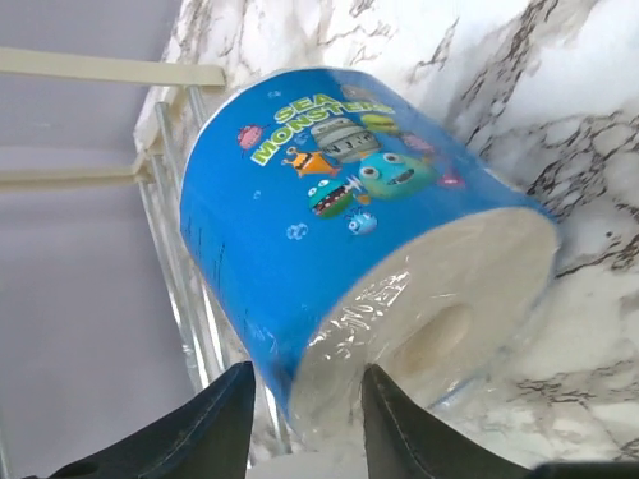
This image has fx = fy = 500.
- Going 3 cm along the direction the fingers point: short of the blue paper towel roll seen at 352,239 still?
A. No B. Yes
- A
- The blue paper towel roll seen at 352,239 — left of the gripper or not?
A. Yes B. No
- B
